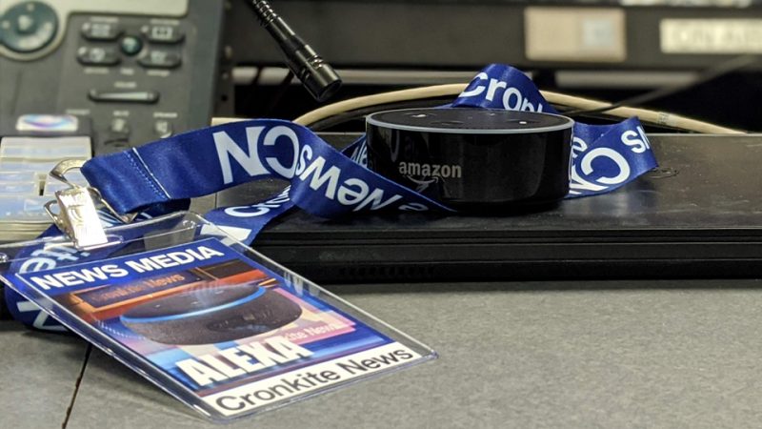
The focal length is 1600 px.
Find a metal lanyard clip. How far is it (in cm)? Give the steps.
Position in the image: (80, 210)
Endpoints: (56, 165), (100, 246)
Span in the image = sqrt((100 - 56)^2 + (246 - 165)^2) = 92 px
Actual span ≈ 3.5 cm
Depth = focal length * actual span / span in the image = 1600 * 3.5 / 92 = 60.9 cm
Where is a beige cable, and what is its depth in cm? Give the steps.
Position in the image: (459, 87)
Endpoints: (215, 117), (741, 132)
Span in the image = sqrt((741 - 215)^2 + (132 - 117)^2) = 526 px
Actual span ≈ 26.7 cm
Depth = focal length * actual span / span in the image = 1600 * 26.7 / 526 = 81.2 cm
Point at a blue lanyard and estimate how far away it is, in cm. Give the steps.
Position in the image: (330, 165)
Endpoints: (6, 289), (644, 136)
Span in the image = sqrt((644 - 6)^2 + (289 - 136)^2) = 656 px
Actual span ≈ 26.9 cm
Depth = focal length * actual span / span in the image = 1600 * 26.9 / 656 = 65.6 cm
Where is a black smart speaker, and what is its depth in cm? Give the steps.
Position in the image: (474, 155)
Endpoints: (368, 144), (568, 165)
Span in the image = sqrt((568 - 368)^2 + (165 - 144)^2) = 201 px
Actual span ≈ 8.0 cm
Depth = focal length * actual span / span in the image = 1600 * 8.0 / 201 = 63.7 cm
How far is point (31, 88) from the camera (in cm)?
86.7
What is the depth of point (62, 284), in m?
0.570
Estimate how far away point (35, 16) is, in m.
0.874
